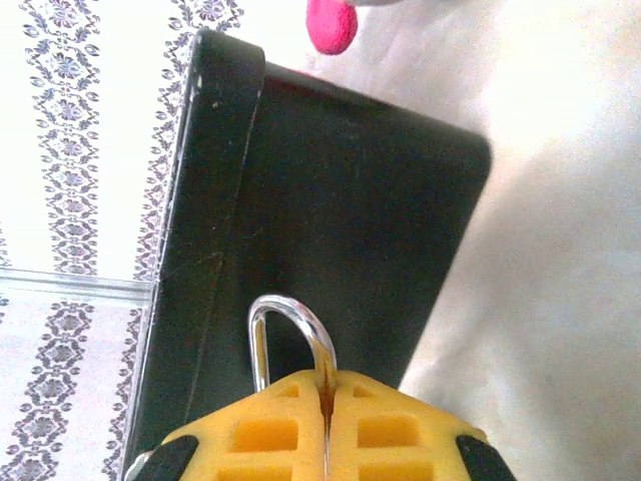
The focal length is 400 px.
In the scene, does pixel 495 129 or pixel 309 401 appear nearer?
pixel 309 401

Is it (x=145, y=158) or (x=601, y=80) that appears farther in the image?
(x=145, y=158)

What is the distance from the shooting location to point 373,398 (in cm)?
7.6

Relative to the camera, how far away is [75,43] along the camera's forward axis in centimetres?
41.0

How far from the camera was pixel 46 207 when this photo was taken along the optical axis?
58.8 centimetres

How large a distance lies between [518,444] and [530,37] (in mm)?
108

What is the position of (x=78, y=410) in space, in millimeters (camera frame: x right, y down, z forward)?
(-403, 275, 649)

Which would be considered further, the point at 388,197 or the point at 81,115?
the point at 81,115

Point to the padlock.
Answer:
(291, 332)

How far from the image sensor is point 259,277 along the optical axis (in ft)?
0.344

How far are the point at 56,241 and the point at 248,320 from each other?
0.687 m

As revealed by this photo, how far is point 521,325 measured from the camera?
99mm

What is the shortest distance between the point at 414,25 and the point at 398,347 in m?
0.133

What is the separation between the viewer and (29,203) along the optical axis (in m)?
0.578

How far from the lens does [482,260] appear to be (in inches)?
4.49

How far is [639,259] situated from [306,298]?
77mm

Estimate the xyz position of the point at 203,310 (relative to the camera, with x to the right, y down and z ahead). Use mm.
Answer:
(-31, 17, 103)

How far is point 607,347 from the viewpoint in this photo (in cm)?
8.0
